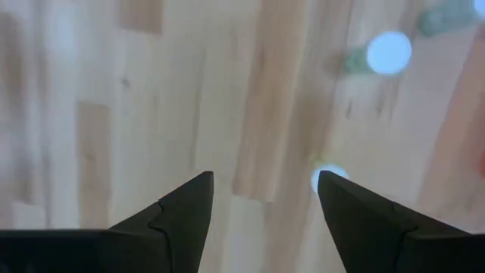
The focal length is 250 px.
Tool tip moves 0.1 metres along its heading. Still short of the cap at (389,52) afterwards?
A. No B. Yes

A. No

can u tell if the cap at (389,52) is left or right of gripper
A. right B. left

A. right

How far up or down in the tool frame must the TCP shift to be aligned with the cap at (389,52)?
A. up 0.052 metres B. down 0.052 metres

A. up 0.052 metres

